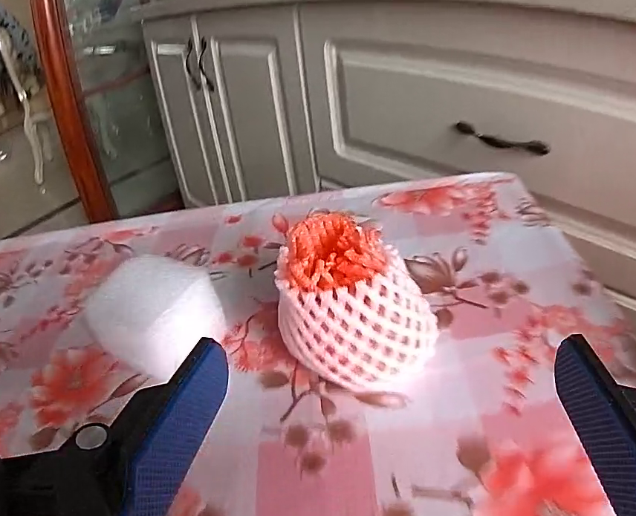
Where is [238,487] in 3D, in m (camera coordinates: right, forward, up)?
(-0.043, 0.209, -0.115)

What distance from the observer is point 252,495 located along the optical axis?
205 mm

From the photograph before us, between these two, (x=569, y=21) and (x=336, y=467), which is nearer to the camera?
(x=336, y=467)

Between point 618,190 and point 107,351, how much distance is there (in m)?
0.523

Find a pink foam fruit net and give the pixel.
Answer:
(351, 312)

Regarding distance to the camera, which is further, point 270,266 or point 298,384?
point 270,266

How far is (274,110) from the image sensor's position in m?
0.868

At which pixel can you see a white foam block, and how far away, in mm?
(154, 318), 247 mm

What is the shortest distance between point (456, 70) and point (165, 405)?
548 millimetres

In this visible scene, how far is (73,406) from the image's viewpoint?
26.1 cm

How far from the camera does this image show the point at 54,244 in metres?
0.436

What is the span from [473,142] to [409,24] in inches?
7.02

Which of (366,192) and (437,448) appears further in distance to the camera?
(366,192)

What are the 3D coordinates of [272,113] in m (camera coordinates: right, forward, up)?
(-0.096, 0.879, 0.285)

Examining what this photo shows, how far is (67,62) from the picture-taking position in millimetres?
1199

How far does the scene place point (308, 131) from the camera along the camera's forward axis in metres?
0.817

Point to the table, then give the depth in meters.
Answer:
(388, 511), 0.187 meters

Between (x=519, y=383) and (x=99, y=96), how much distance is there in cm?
156.0

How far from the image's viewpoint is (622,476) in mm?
66

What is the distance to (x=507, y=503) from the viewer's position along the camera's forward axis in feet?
0.582
